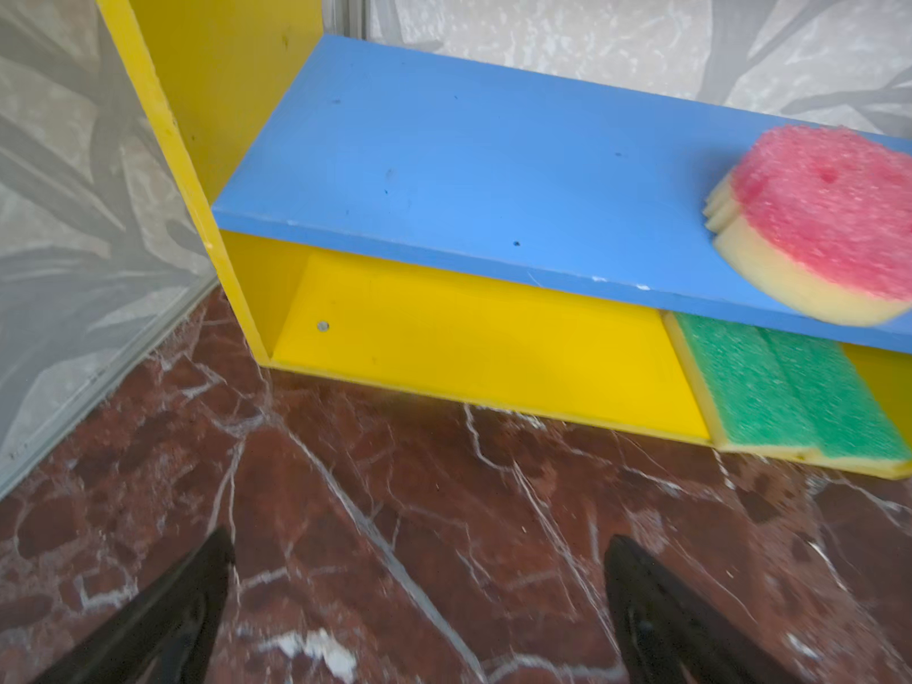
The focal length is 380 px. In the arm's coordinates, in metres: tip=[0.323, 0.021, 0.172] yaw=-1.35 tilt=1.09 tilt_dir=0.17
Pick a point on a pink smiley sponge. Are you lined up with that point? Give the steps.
Pink smiley sponge: pixel (837, 226)
Going straight down, the gripper lands at: (383, 606)
Offset right in the image ≈ 0.179 m
Offset up in the image ≈ 0.116 m
Image right, in the arm's axes = (cos(yaw), sin(yaw)) = (cos(-1.35), sin(-1.35)) = (0.219, -0.976)
Image up, in the arm's axes = (-sin(yaw), cos(yaw)) = (0.976, 0.219)
Move = offset right × image right + offset up × image up = 0.179 × (0.219, -0.976) + 0.116 × (0.976, 0.219) = (0.152, -0.149) m
Goal = tip + move = (0.323, 0.021) + (0.152, -0.149) = (0.475, -0.128) m
Length of the move = √(0.152² + (-0.149)²) = 0.213 m
Lined up (within 0.02 m)? 0.213 ≥ 0.02, so no
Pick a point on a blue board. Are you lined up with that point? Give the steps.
Blue board: pixel (415, 158)
Going straight down, the gripper lands at: (383, 606)
Offset right in the image ≈ 0.004 m
Offset up in the image ≈ 0.197 m
Image right, in the arm's axes = (cos(yaw), sin(yaw)) = (cos(-1.35), sin(-1.35)) = (0.219, -0.976)
Image up, in the arm's axes = (-sin(yaw), cos(yaw)) = (0.976, 0.219)
Move = offset right × image right + offset up × image up = 0.004 × (0.219, -0.976) + 0.197 × (0.976, 0.219) = (0.193, 0.039) m
Goal = tip + move = (0.323, 0.021) + (0.193, 0.039) = (0.516, 0.060) m
Length of the move = √(0.193² + 0.039²) = 0.197 m
Lined up (within 0.02 m)? 0.197 ≥ 0.02, so no
